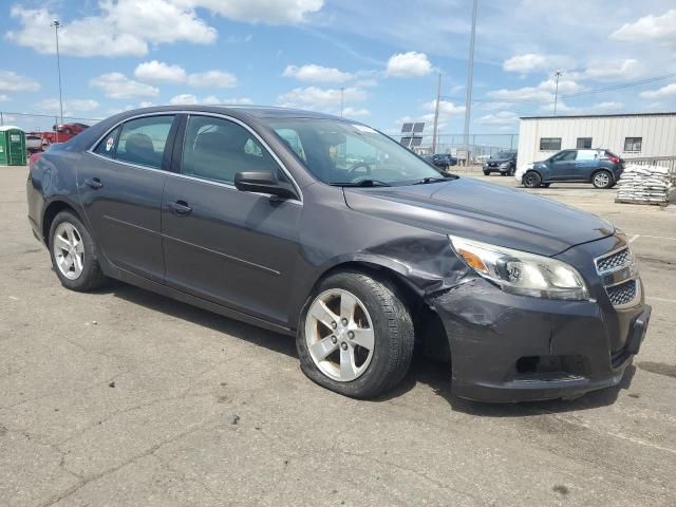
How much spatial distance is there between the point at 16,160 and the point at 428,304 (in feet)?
102

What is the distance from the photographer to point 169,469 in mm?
2514

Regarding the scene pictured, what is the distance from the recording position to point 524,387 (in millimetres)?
2902

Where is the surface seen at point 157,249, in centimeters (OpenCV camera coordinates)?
(-128, -3, 419)

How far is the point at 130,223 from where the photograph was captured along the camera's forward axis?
14.3ft

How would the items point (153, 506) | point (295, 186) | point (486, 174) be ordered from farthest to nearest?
point (486, 174) > point (295, 186) > point (153, 506)

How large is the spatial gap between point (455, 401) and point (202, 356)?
162 centimetres

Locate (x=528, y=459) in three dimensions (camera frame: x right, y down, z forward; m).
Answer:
(0.87, 0.94, 2.68)

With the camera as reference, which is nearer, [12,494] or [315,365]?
[12,494]

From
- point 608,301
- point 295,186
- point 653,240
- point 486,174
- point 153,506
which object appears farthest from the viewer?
point 486,174

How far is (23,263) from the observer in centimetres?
631

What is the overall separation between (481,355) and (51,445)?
2051 mm

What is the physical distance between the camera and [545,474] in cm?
256

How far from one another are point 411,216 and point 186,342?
1.85m

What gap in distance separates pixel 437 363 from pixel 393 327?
2.82 feet

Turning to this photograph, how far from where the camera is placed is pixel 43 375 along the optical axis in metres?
3.45

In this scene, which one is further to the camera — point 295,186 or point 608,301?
point 295,186

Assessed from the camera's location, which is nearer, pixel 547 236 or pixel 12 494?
pixel 12 494

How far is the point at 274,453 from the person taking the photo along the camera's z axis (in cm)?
266

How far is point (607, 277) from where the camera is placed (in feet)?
9.98

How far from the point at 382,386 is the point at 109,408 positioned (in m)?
1.43

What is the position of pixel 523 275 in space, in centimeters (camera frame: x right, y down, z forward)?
(90, 11, 287)

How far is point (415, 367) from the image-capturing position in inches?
147
